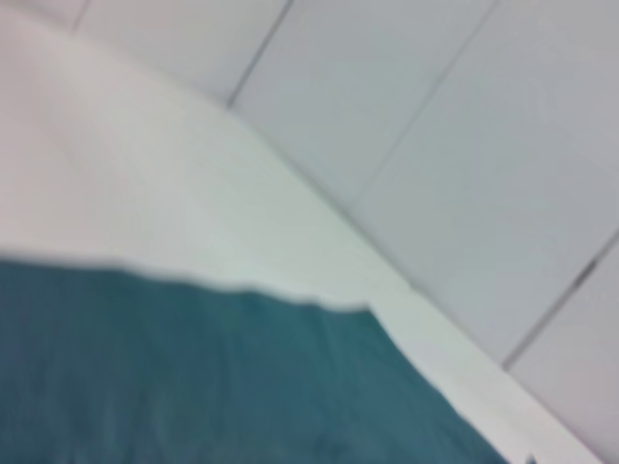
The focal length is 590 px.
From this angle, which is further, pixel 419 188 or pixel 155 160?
pixel 419 188

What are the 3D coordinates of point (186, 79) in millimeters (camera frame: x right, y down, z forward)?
(-234, -315, 1187)

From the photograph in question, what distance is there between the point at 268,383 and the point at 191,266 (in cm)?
14.5

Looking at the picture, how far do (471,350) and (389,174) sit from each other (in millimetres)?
353

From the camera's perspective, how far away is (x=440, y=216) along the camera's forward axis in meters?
1.006

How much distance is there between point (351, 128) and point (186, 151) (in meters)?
0.403

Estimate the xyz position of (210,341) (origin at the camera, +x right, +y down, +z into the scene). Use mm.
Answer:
(-71, 81, 450)

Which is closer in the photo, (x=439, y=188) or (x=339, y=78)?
(x=439, y=188)

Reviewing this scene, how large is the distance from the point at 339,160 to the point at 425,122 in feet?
0.593

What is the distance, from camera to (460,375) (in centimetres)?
75.9

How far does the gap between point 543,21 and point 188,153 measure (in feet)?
1.985

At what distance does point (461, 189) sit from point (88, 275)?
711 millimetres

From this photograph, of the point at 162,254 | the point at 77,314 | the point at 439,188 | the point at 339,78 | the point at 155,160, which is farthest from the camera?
the point at 339,78

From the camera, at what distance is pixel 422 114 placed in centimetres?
105.4

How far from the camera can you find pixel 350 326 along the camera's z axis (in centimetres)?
65.1

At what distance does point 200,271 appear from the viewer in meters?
0.543

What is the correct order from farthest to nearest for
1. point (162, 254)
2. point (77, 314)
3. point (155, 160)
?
1. point (155, 160)
2. point (162, 254)
3. point (77, 314)

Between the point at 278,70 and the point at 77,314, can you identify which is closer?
the point at 77,314

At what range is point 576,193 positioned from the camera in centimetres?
88.3

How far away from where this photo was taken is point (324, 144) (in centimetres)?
116.5

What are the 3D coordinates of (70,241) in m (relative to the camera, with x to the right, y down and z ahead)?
(-0.177, 0.004, 0.451)

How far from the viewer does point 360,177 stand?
111.1 cm

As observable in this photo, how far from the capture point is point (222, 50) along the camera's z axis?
120.7 cm
